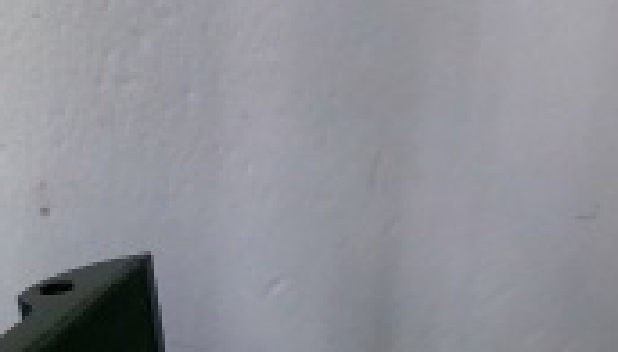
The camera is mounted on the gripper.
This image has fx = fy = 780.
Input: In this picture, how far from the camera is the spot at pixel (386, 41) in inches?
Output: Close to 9 inches.
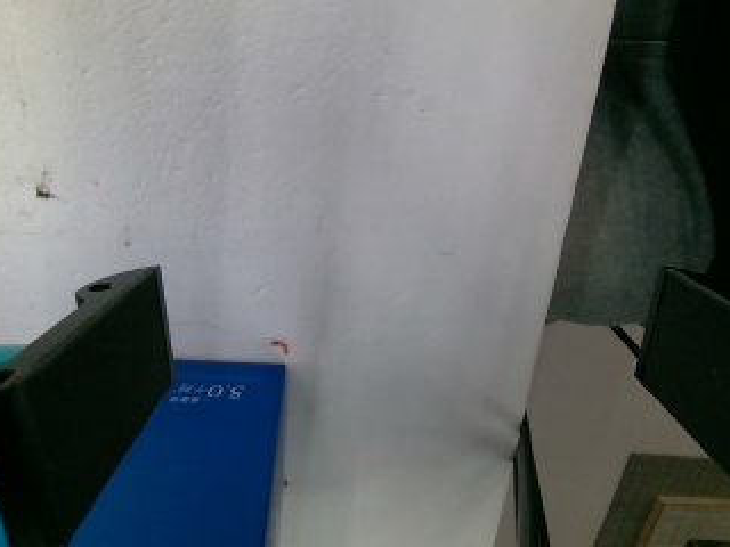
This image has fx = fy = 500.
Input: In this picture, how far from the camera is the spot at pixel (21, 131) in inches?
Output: Close to 9 inches.
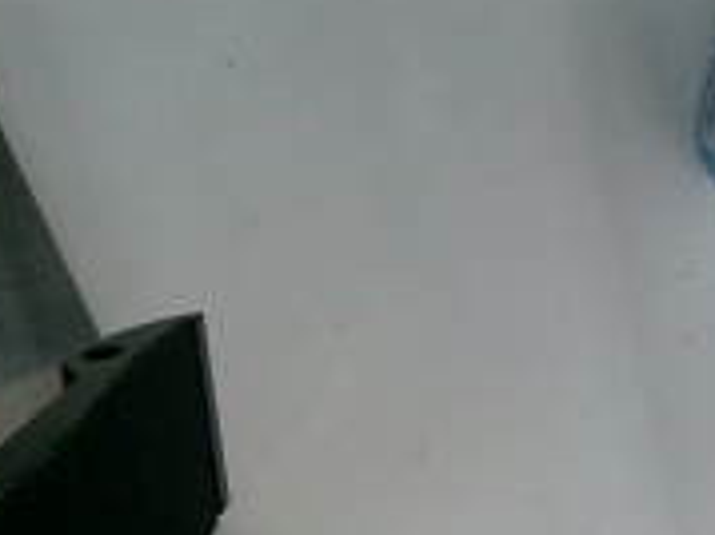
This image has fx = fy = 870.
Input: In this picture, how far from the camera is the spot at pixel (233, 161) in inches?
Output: Close to 13 inches.
